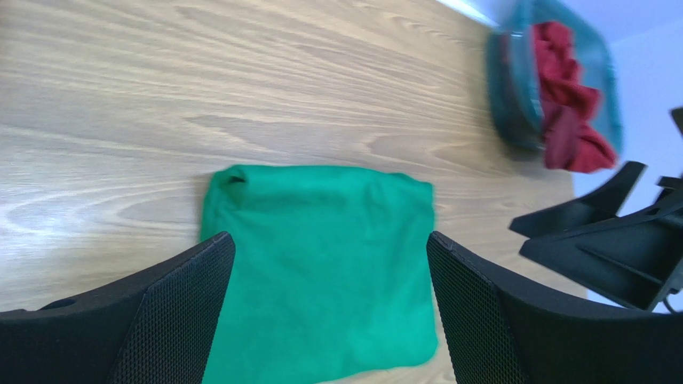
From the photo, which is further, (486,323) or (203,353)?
(203,353)

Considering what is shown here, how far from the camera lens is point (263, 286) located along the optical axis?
0.27m

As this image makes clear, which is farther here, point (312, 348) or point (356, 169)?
point (356, 169)

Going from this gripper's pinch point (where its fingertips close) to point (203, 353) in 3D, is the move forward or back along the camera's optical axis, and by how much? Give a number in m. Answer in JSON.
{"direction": "back", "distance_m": 0.032}

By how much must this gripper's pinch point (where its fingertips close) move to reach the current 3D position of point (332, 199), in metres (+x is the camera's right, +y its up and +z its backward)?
(-0.005, 0.016, -0.170)

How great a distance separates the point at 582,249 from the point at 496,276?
197 mm

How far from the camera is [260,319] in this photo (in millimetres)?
269

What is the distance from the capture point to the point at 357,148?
38.3cm

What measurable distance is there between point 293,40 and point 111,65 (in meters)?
0.17

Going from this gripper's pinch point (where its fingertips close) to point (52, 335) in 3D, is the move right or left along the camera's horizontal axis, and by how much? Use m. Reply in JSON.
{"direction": "left", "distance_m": 0.043}

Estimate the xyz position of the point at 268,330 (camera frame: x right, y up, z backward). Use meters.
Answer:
(-0.059, -0.105, -0.272)

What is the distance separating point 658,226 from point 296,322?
0.27 m

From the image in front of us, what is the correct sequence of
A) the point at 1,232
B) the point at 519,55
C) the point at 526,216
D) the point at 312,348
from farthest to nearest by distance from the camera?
the point at 519,55 → the point at 526,216 → the point at 312,348 → the point at 1,232

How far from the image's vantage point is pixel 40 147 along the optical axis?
0.739 feet

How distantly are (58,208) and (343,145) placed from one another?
24.6 cm

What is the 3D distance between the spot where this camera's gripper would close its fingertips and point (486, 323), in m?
0.07

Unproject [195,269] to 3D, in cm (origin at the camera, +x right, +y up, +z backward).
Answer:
(-4.8, -2.3, -11.1)

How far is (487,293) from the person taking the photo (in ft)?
0.29

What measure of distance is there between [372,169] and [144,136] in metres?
0.21

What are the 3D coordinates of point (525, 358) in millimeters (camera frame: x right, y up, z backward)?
(37, -33, -70)

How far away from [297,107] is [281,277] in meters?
0.17

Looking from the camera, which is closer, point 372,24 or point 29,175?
point 29,175

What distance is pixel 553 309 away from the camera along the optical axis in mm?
67

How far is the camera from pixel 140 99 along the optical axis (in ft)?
0.86

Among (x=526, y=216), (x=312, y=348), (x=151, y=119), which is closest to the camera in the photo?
(x=151, y=119)

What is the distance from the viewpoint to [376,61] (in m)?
0.42

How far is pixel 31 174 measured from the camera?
221 mm
